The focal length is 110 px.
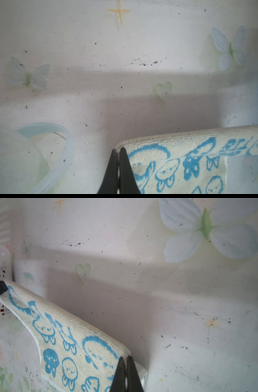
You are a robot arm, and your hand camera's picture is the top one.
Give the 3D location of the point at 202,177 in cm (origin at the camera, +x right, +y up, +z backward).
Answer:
(14.2, -14.6, -23.2)

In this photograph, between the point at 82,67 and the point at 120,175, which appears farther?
the point at 82,67

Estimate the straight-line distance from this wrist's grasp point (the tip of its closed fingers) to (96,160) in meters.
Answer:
0.08

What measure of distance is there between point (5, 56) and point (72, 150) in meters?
0.13

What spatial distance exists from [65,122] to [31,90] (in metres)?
0.05

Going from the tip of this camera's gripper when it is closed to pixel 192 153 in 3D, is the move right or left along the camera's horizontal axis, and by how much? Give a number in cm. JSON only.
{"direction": "right", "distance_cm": 8.5}

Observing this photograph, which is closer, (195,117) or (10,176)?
(10,176)

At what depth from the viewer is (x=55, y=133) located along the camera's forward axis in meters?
0.13

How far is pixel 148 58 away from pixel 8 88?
18.8 centimetres

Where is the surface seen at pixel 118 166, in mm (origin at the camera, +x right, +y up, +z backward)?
(-7, -44, -74)

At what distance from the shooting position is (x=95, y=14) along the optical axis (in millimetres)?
143

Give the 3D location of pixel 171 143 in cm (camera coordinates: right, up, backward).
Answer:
(4.4, -4.4, -11.9)

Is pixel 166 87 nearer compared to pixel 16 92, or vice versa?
pixel 16 92

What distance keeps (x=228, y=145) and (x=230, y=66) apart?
171 millimetres

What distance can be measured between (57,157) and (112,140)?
0.07 m

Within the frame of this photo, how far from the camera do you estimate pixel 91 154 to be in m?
0.15

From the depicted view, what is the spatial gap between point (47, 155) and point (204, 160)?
27.2 cm

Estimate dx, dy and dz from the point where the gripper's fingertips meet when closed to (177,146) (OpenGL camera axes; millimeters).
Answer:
(62, -1, -29)

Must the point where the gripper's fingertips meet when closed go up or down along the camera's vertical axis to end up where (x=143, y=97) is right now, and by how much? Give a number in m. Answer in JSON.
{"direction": "up", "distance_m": 0.048}

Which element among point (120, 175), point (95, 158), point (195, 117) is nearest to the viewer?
point (120, 175)

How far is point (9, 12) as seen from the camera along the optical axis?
10.8 cm

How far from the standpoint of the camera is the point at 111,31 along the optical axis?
153 millimetres

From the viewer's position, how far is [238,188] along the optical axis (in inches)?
11.39

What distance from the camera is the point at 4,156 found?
0.12 meters

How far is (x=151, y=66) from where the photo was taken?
0.594 ft

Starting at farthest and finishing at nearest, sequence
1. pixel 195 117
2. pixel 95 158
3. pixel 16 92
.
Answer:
pixel 195 117 > pixel 95 158 > pixel 16 92

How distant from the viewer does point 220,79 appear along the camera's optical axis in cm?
24.4
